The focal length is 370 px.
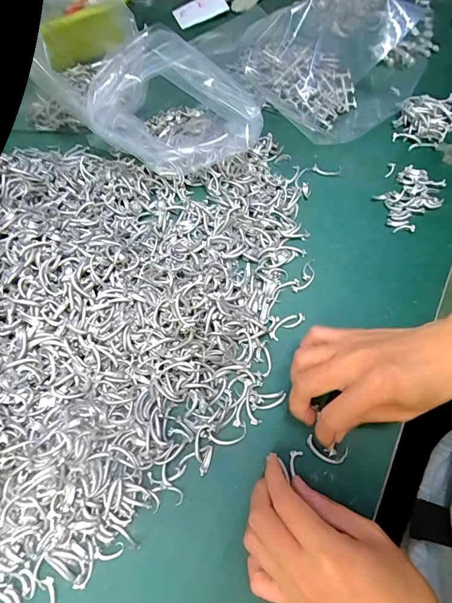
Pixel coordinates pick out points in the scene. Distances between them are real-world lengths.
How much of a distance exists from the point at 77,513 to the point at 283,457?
153 millimetres

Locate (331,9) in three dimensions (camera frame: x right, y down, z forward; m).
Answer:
(0.147, -0.406, 0.516)

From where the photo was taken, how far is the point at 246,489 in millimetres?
279

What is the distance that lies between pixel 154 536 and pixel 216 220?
280 millimetres

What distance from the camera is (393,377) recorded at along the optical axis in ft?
0.78

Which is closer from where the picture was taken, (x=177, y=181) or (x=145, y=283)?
(x=145, y=283)

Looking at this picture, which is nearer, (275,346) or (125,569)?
(125,569)

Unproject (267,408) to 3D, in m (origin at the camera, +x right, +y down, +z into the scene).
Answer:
(0.034, 0.087, 0.300)

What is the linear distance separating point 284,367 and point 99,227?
22.3 cm

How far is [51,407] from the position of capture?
291mm

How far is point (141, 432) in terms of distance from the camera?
0.957 feet

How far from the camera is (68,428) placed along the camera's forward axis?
282mm

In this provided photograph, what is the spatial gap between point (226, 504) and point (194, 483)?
0.03m

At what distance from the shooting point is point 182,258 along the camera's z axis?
0.36 m

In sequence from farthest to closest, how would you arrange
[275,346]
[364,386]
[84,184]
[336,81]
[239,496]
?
[336,81] → [84,184] → [275,346] → [239,496] → [364,386]

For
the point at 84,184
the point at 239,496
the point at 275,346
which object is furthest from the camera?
the point at 84,184

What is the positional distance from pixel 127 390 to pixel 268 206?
22.3cm

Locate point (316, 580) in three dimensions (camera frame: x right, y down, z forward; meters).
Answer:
(0.050, 0.154, 0.205)

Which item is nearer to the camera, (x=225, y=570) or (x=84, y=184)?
(x=225, y=570)

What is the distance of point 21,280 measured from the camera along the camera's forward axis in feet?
1.00

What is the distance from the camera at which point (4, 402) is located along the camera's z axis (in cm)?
27.5

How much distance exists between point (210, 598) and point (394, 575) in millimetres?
124

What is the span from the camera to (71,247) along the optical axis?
32.5cm
